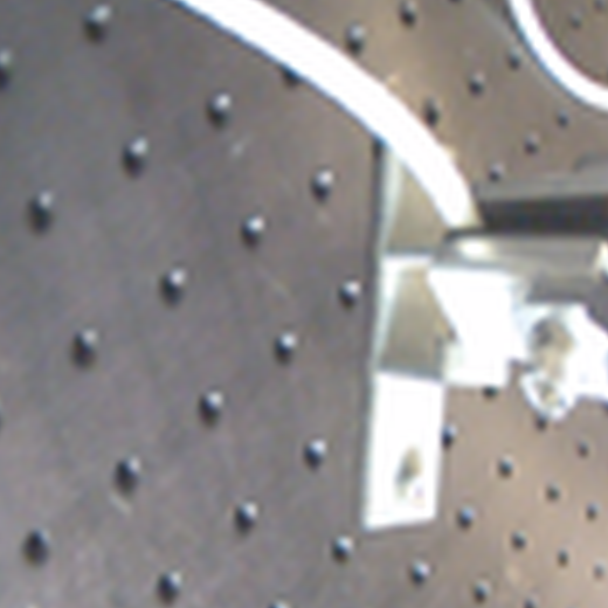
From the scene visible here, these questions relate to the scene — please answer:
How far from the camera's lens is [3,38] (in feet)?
0.471

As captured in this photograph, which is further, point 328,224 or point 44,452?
point 328,224

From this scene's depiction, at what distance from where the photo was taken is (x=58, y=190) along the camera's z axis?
0.153 m

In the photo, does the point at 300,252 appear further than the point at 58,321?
Yes

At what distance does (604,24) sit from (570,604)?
190 mm

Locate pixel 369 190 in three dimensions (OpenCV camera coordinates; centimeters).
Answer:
(1.9, -2.5, 20.9)

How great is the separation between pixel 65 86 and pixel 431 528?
0.151 metres

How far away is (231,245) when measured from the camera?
0.181 m

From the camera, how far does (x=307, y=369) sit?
19.6 cm

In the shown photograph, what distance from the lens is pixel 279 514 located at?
19.1 centimetres

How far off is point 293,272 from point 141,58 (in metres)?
0.059

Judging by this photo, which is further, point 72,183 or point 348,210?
point 348,210

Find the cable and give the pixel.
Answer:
(224, 10)

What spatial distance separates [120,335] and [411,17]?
0.121m

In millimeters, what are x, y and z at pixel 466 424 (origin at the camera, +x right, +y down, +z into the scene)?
(54, 31, 238)

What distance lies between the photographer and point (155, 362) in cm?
16.8

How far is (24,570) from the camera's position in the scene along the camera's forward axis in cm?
14.9

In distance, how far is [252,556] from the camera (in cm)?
18.6
